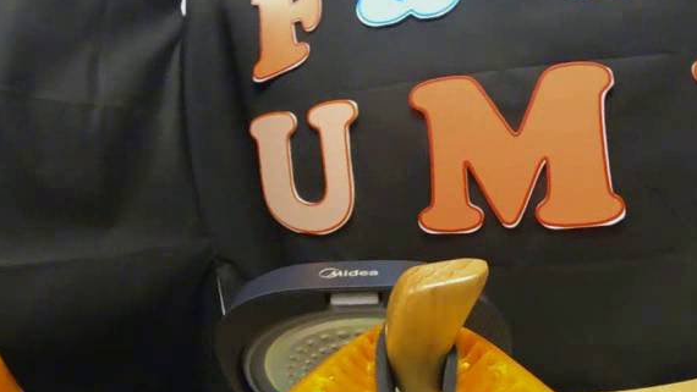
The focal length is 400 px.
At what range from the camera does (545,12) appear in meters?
0.561

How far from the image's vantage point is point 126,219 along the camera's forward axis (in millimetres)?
829

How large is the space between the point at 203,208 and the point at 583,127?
925 millimetres

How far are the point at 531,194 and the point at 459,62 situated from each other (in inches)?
11.77

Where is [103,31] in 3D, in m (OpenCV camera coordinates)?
(-0.666, -0.444, 0.789)

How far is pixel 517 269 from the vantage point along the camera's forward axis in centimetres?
62.4

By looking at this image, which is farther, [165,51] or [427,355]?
[165,51]

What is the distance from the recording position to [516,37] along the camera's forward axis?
59.3 cm

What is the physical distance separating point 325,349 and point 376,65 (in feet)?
2.087

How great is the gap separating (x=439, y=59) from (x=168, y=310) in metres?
0.904

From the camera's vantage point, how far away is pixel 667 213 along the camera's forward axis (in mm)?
488

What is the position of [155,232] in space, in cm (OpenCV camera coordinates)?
(-48.6, 11.6, 89.9)

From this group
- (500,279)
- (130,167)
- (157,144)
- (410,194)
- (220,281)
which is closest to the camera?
(500,279)

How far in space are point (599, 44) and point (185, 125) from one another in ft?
3.413

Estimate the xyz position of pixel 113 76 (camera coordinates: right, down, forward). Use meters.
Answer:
(-0.617, -0.312, 0.826)

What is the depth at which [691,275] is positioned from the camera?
1.534ft

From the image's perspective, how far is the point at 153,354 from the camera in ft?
2.650

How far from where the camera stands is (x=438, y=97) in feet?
2.186

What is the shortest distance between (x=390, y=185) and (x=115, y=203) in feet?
2.100

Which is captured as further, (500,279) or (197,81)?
(197,81)

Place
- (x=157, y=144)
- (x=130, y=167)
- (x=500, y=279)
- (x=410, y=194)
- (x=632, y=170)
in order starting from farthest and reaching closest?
(x=157, y=144) > (x=130, y=167) > (x=410, y=194) > (x=500, y=279) > (x=632, y=170)

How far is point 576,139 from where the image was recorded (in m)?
0.555

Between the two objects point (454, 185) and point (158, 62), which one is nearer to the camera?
point (454, 185)
